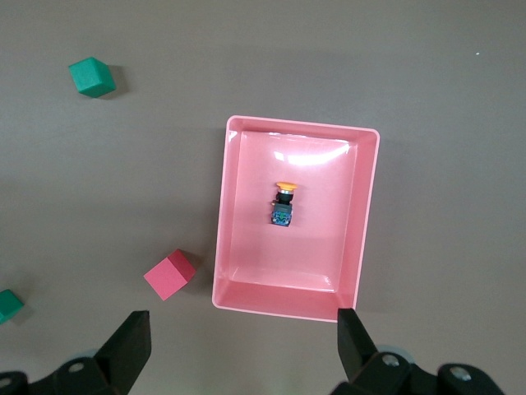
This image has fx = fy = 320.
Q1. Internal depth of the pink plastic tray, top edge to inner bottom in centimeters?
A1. 10 cm.

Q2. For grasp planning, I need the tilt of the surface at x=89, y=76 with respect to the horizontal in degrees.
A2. 1°.

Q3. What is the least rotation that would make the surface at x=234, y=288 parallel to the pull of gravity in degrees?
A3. 4°.

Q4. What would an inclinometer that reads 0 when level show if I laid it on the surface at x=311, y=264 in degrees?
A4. 1°.

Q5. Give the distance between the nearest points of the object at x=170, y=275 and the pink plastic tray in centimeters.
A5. 6 cm.

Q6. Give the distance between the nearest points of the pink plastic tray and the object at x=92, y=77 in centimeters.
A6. 24 cm.

